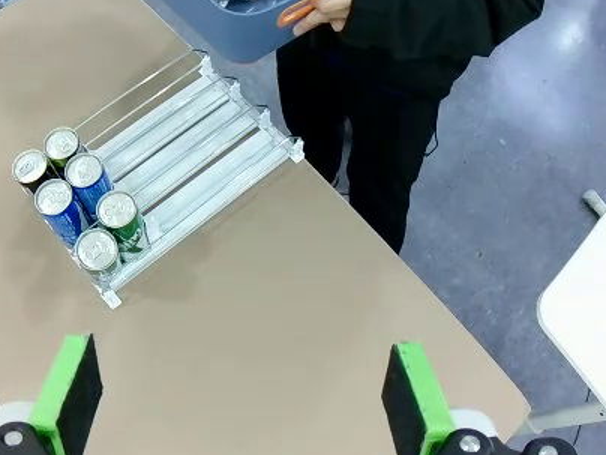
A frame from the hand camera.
In camera coordinates, the bin near x=258, y=30 has a depth of 59.7 cm.
Looking through the camera, the dispenser near x=197, y=137 is about 84.1 cm away.
Measured in 3D, the distance from the dispenser near x=197, y=137 to the bin near x=258, y=30 is 28.5 cm.
Relative to the camera, pixel x=216, y=278 sits at a depth of 76.2 cm.
The distance from the camera to pixel x=300, y=401 is 70.9 cm.
Pixel x=575, y=218 has a depth from the camera of 191.8 cm.
In camera coordinates, pixel x=546, y=307 has a depth of 80.1 cm.
The camera is separated from pixel x=317, y=430 by 69.7 cm.
